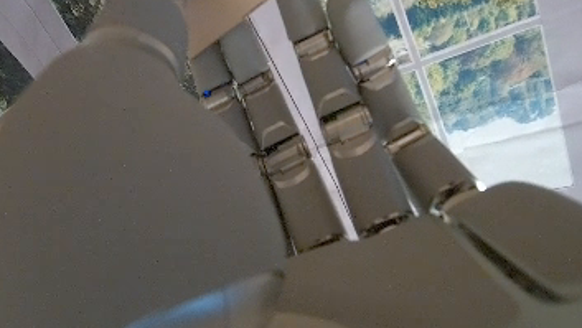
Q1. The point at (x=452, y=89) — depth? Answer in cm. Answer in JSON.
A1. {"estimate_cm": 44.5}

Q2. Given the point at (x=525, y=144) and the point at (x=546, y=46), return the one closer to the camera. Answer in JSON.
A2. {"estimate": "point at (x=546, y=46)"}

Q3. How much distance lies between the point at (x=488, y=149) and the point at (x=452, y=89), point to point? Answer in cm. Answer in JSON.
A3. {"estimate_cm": 8.8}

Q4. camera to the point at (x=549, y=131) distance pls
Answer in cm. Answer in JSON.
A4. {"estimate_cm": 44.2}

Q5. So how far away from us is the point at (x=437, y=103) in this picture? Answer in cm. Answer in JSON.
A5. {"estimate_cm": 45.7}

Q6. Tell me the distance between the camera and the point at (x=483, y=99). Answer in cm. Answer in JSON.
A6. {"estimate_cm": 44.1}

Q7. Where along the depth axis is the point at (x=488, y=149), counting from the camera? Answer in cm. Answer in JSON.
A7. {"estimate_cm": 47.4}

